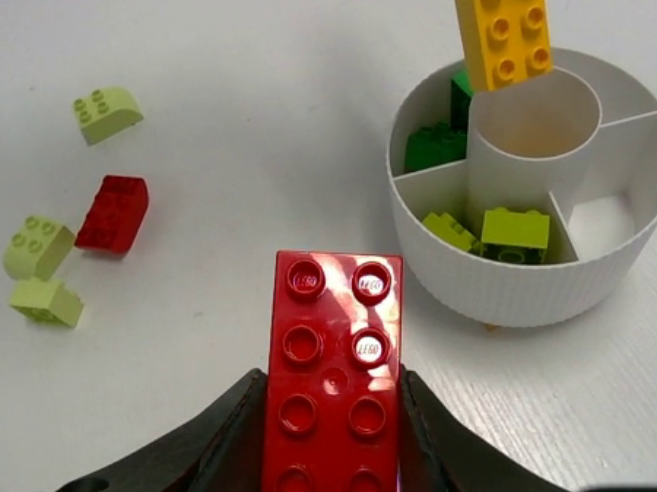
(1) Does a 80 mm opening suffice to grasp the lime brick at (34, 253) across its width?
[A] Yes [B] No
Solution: A
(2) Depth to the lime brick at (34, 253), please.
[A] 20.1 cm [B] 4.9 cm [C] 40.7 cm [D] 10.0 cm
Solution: C
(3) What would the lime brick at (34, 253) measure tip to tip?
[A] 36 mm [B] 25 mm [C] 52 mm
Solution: C
